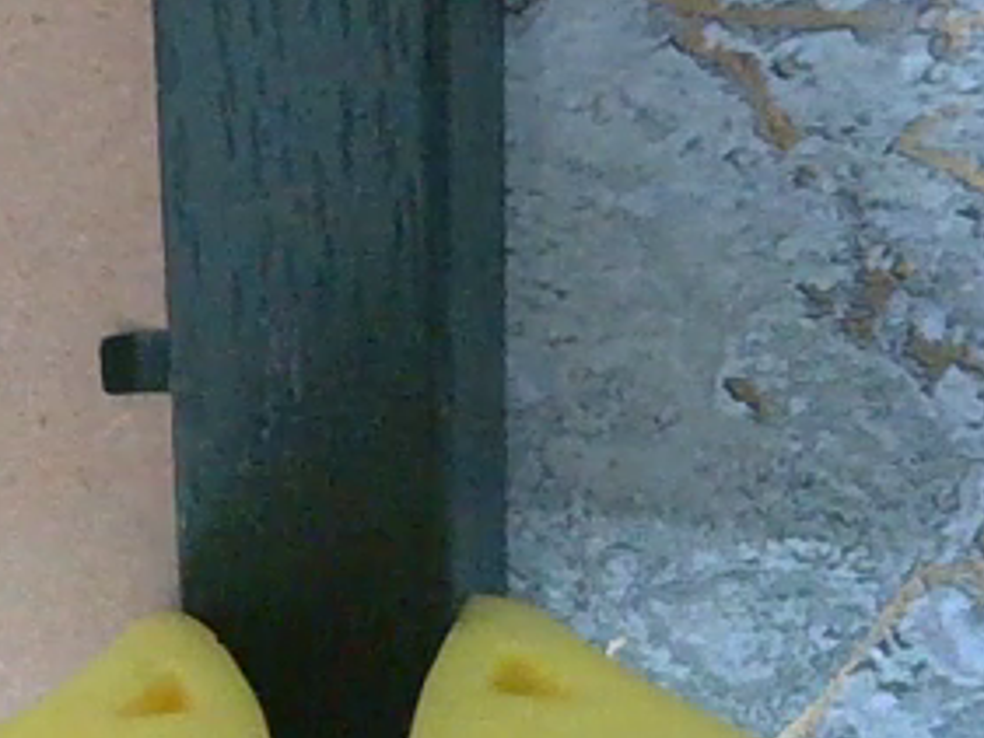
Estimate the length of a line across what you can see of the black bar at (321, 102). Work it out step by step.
Physical span ~ 2.4 cm
Edge pixels: (163, 104), (499, 100)
Span in the image = sqrt((499 - 163)**2 + (104 - 100)**2) = 336 px
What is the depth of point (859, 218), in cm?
9.9
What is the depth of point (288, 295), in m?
0.090
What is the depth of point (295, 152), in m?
0.088
